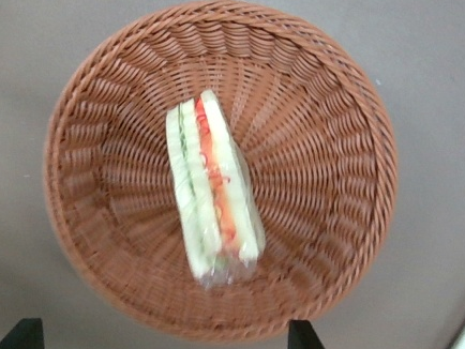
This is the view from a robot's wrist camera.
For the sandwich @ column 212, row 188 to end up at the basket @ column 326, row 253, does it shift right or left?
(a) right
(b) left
(a) right
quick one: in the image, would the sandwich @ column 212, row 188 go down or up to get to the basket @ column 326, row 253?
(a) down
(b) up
(a) down
